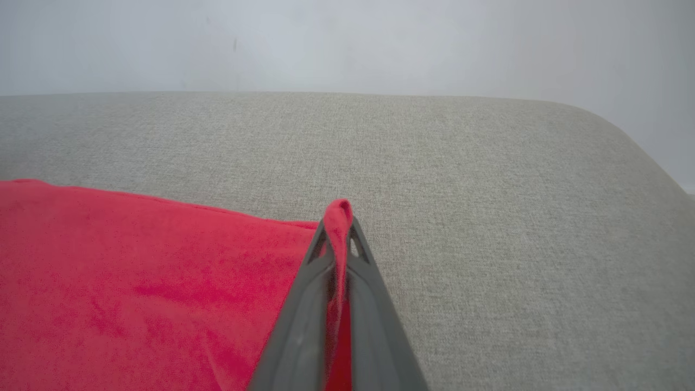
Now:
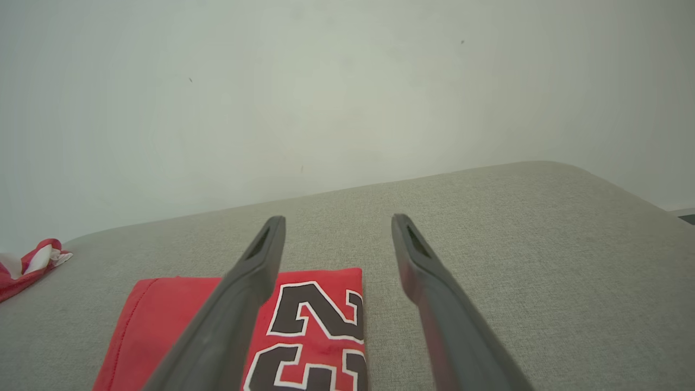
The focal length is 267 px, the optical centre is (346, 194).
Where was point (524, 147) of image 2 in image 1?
[547, 80]
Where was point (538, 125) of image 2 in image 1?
[579, 51]
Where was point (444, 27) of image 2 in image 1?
out of view
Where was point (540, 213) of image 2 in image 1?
[569, 216]
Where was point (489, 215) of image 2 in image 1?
[487, 204]
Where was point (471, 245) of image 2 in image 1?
[444, 269]
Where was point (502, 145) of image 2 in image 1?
[522, 69]
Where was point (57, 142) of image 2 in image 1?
out of view
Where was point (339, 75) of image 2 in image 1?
out of view
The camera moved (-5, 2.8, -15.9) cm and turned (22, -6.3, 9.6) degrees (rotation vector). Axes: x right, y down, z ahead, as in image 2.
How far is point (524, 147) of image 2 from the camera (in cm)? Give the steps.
In image 1: (547, 80)
Lens distortion: small
With the camera's turn undone = (547, 80) rotated by (-22, 6.3, -9.6) degrees = (558, 151)
Shift in x = 558 - 524 = 34 px
Pixels from centre = 558 - 346 = 212 px
Depth = (focal length * move right - pixels from centre * move ahead) / shift = (267 * (-5) - 212 * (-15.9)) / 34 = (-1335 - (-3370.8)) / 34 = 2035.8 / 34 = 59.9 cm
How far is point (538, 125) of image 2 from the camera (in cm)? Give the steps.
In image 1: (579, 51)
Lens distortion: too large to triangulate
Depth by eye ≈ 56.7 cm
